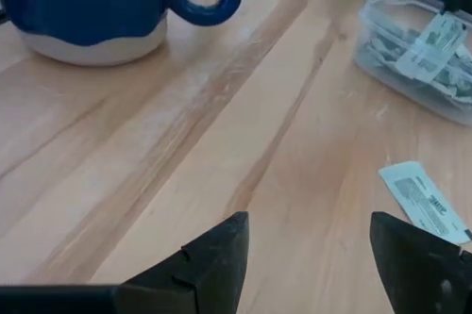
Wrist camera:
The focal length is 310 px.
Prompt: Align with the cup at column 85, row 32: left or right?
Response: In the photo, the cup at column 85, row 32 is found to the left of the gripper.

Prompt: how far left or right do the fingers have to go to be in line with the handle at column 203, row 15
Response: The left/right displacement of the handle at column 203, row 15 relative to the tool tip is 7.0 cm to the left.

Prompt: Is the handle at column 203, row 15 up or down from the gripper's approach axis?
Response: In gripper coordinates, pointing straight at the handle at column 203, row 15 requires the gripper to move up.

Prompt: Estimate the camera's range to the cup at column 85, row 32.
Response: The distance between the lens and the cup at column 85, row 32 is 19.3 cm.

